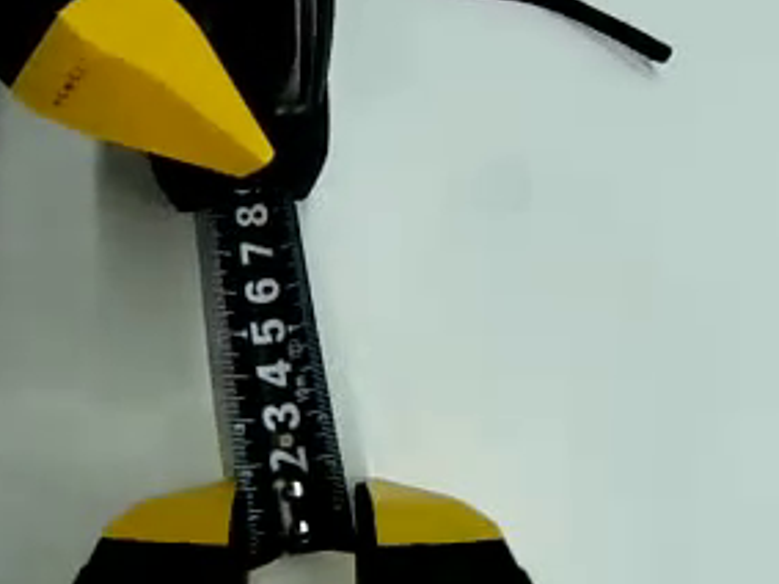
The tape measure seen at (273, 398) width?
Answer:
That'd be about 24 millimeters.
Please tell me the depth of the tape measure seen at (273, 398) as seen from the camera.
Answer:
Looks like 120 millimeters.
